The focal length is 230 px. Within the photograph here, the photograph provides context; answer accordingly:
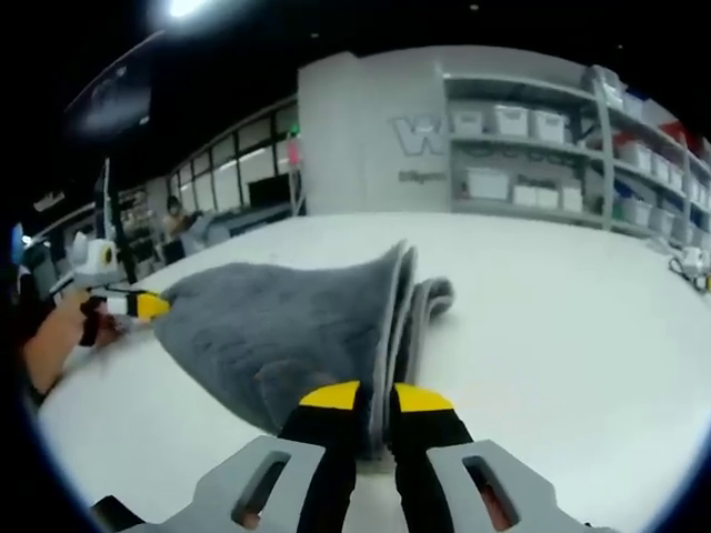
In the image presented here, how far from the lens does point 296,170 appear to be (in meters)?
2.428

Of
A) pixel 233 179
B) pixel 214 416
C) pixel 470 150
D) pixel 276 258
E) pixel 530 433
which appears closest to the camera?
pixel 530 433

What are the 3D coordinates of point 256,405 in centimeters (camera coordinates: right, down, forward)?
(-6.8, 7.7, 11.3)

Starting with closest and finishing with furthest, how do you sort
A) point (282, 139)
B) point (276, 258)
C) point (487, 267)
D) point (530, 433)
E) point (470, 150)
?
point (530, 433) → point (487, 267) → point (276, 258) → point (470, 150) → point (282, 139)

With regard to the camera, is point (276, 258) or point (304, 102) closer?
point (276, 258)

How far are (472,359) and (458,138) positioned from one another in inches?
74.46

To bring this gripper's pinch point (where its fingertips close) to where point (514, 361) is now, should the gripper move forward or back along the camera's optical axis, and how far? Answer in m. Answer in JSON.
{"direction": "forward", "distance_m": 0.023}

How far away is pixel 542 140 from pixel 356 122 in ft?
6.232

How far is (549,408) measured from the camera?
103mm

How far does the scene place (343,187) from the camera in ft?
8.291

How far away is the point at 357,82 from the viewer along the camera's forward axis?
6.592 ft

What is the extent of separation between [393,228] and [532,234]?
378 millimetres

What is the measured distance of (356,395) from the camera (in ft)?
0.312

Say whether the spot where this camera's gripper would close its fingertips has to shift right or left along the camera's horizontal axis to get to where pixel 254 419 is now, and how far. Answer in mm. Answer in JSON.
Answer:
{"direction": "left", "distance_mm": 81}

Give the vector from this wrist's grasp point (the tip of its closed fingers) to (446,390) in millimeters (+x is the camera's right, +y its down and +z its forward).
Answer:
(39, 21, 12)

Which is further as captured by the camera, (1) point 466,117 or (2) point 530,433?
(1) point 466,117

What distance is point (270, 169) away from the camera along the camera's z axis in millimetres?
3465

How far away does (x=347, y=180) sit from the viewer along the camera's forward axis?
8.166ft

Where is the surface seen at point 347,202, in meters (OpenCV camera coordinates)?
(-0.266, -0.846, 2.593)

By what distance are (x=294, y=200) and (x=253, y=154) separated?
195.8 centimetres

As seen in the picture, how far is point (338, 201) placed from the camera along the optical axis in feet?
8.530

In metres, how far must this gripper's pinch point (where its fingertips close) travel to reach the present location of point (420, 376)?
0.038

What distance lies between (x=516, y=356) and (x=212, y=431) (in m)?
0.229

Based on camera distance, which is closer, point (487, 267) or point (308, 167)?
point (487, 267)

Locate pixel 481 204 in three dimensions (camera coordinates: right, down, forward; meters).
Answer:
(0.922, -0.598, 1.745)

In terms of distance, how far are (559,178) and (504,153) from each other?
0.672 meters

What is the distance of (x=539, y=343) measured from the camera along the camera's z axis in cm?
16.1
